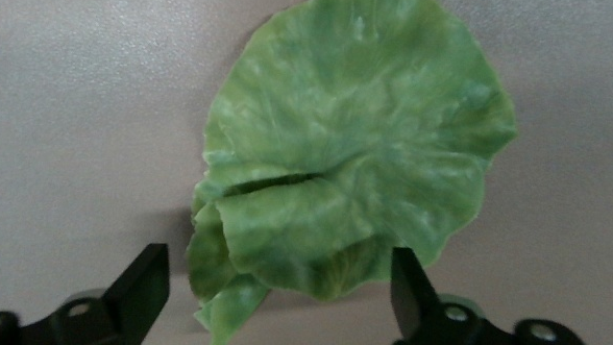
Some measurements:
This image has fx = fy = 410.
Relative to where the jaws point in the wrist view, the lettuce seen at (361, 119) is 62 mm up.
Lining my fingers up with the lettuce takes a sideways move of 30 mm right.
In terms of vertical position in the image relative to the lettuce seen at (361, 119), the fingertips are further down.
